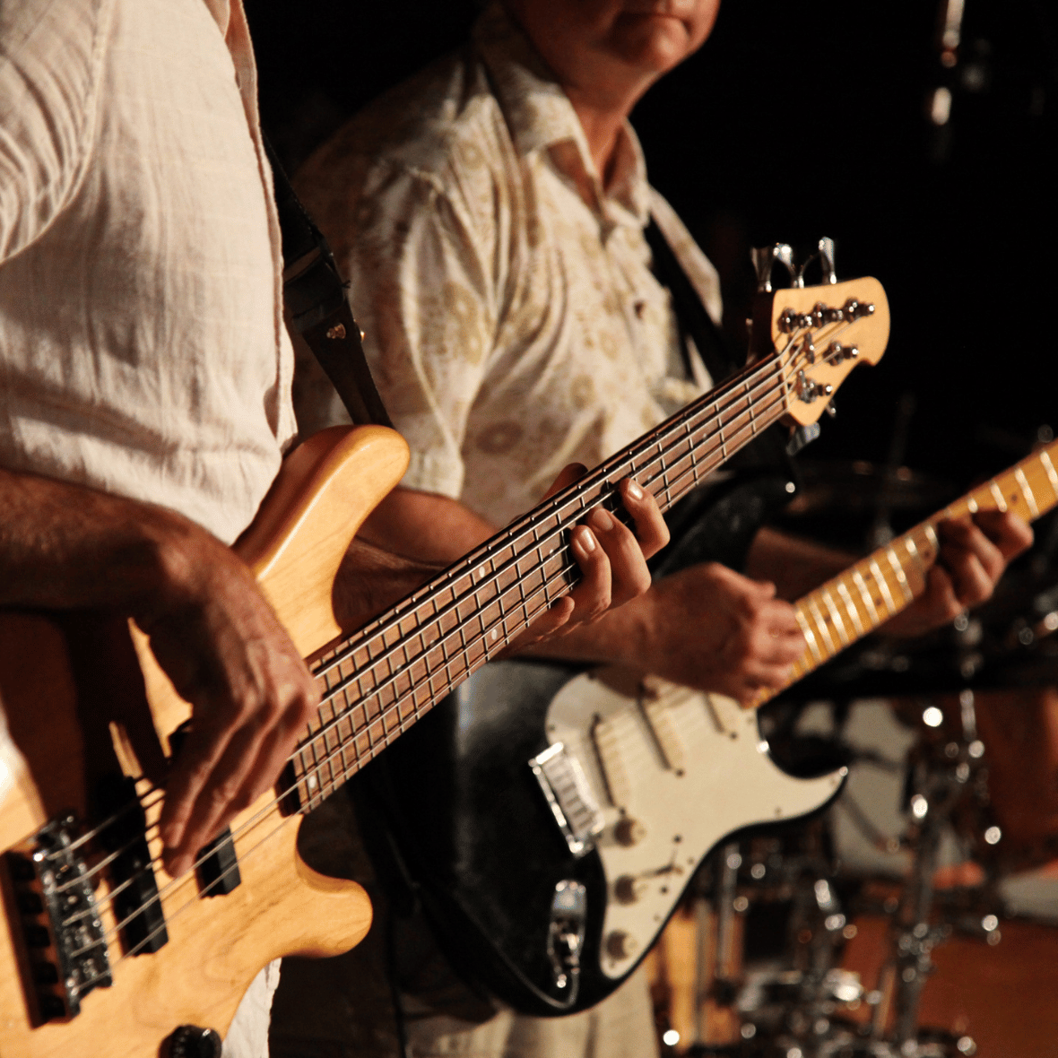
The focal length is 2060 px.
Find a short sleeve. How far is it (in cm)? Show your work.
Position in the image: (409, 312)
Edges: (380, 169), (447, 496)
Apparent span = √((447 − 380)² + (496 − 169)²) = 334 px
Physical span ≈ 32.0 cm
Distance from the camera = focal length × physical span ÷ apparent span = 2060 × 32.0 ÷ 334 = 197.4 cm
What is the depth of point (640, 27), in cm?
215.6
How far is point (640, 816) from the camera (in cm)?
204.8
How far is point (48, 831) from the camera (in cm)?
129.4
